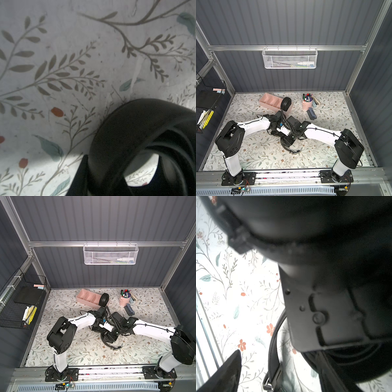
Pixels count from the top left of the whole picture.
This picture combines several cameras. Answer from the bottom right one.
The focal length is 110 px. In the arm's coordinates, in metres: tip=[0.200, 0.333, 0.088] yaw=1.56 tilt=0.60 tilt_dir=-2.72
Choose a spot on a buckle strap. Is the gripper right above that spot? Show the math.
Buckle strap: at (274, 365)
Spot straight below the gripper: (295, 330)
Offset right in the picture ≈ -0.029 m
Offset up in the picture ≈ -0.045 m
Picture right, in the arm's axes = (cos(yaw), sin(yaw)) = (cos(1.56), sin(1.56)) = (0.011, 1.000)
Picture up, in the arm's axes = (-sin(yaw), cos(yaw)) = (-1.000, 0.011)
Move = offset right * picture right + offset up * picture up = -0.029 * (0.011, 1.000) + (-0.045) * (-1.000, 0.011) = (0.045, -0.029) m
Target = tip + move = (0.200, 0.333) + (0.045, -0.029) = (0.245, 0.304) m
Distance to move = sqrt(0.045^2 + (-0.029)^2) = 0.054 m
Lined up (within 0.02 m)? 0.054 >= 0.02, so no
